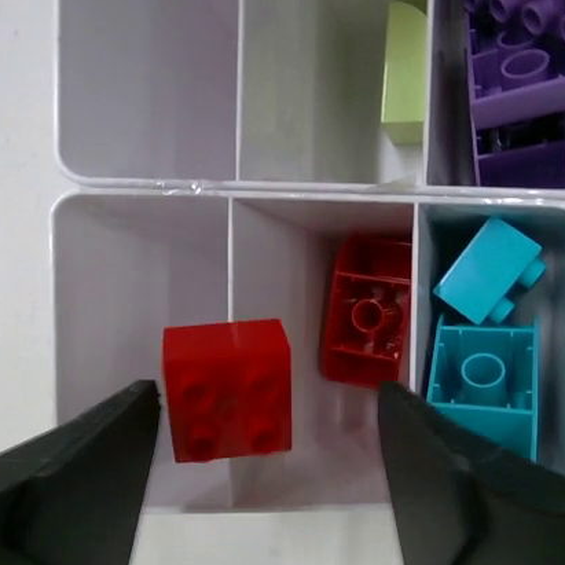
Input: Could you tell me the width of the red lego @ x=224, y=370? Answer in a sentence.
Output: The red lego @ x=224, y=370 is roughly 3.0 cm across.
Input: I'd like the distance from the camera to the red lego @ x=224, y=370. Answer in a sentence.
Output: The depth of the red lego @ x=224, y=370 is 12.8 cm.
